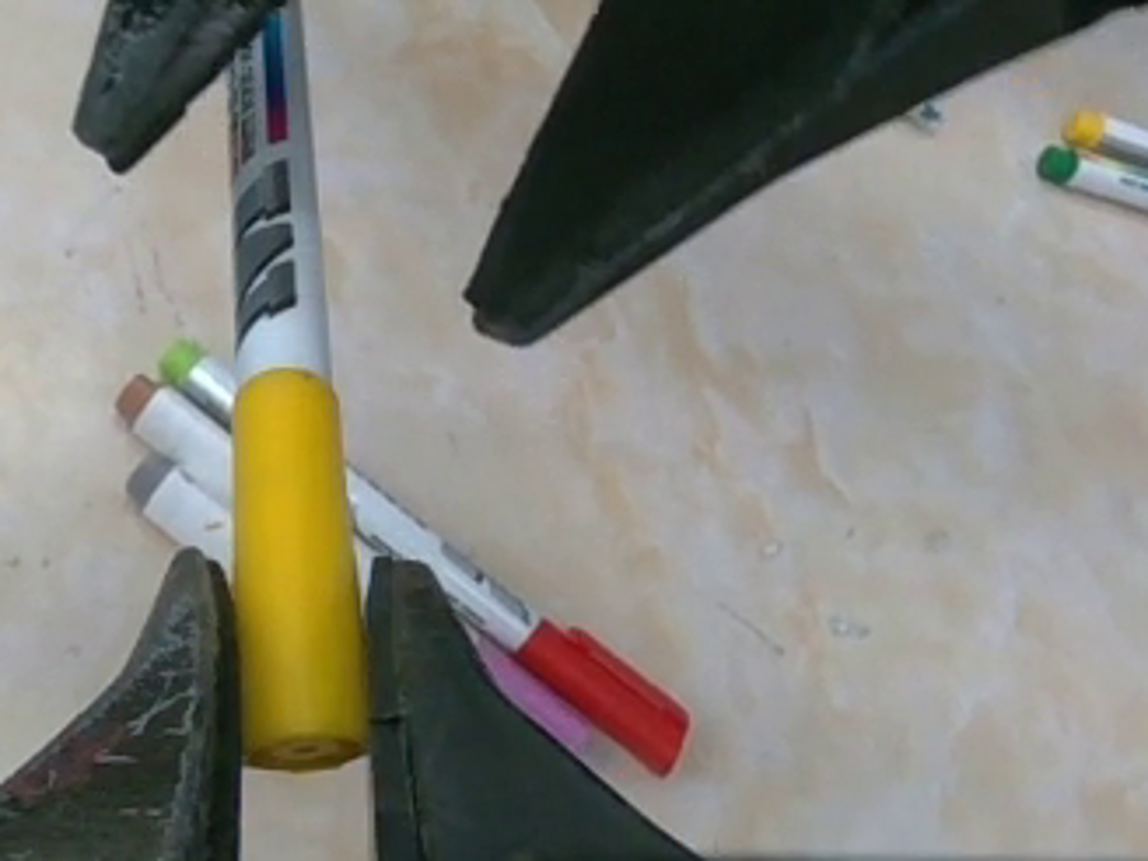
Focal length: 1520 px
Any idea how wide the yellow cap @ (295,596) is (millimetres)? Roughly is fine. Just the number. 10
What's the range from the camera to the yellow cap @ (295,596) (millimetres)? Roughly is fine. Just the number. 134
